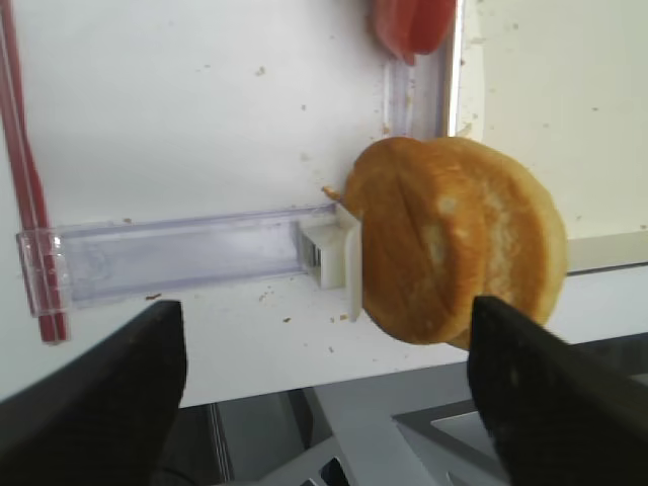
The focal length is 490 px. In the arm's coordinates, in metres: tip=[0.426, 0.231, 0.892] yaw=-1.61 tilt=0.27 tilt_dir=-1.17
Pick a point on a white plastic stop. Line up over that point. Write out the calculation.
White plastic stop: pixel (339, 257)
Going straight down, the gripper lands at: (261, 211)
Offset right in the image ≈ 0.027 m
Offset up in the image ≈ -0.011 m
Image right, in the arm's axes = (cos(yaw), sin(yaw)) = (cos(-1.61), sin(-1.61)) = (-0.039, -0.999)
Image up, in the arm's axes = (-sin(yaw), cos(yaw)) = (0.999, -0.039)
Move = offset right × image right + offset up × image up = 0.027 × (-0.039, -0.999) + (-0.011) × (0.999, -0.039) = (-0.012, -0.027) m
Goal = tip + move = (0.426, 0.231) + (-0.012, -0.027) = (0.414, 0.204) m
Distance to move = √((-0.012)² + (-0.027)²) = 0.030 m
Lined up before moving (within 0.02 m)? 0.030 ≥ 0.02, so no
